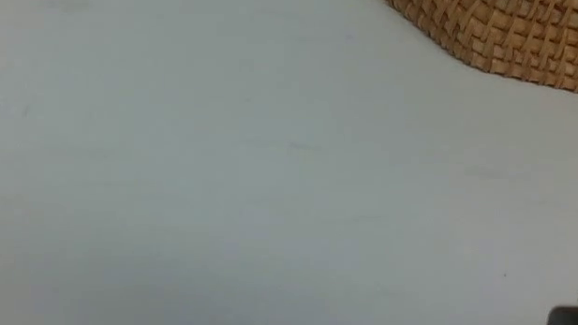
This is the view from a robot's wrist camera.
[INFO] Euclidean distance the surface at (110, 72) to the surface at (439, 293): 13.5 cm
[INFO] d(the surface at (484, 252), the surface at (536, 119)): 7.8 cm
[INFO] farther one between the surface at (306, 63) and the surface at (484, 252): the surface at (306, 63)
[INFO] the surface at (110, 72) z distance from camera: 29.6 cm
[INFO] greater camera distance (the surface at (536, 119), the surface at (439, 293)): the surface at (536, 119)
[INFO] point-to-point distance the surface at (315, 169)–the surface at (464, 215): 5.2 cm
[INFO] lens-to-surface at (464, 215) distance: 28.6 cm
